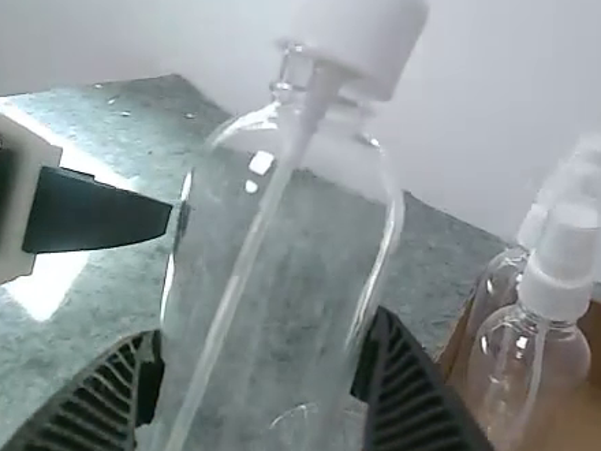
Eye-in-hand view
Q: i need the depth for the surface at x=111, y=90
Give it in cm. Digits only.
A: 72.3
Q: I'd like to know the distance between the surface at x=111, y=90 and the surface at x=116, y=58. Give it in cm. Digits only.
A: 18.7
Q: From where the camera stands, is the surface at x=116, y=58 or the surface at x=428, y=93 closer?
A: surface at x=428, y=93
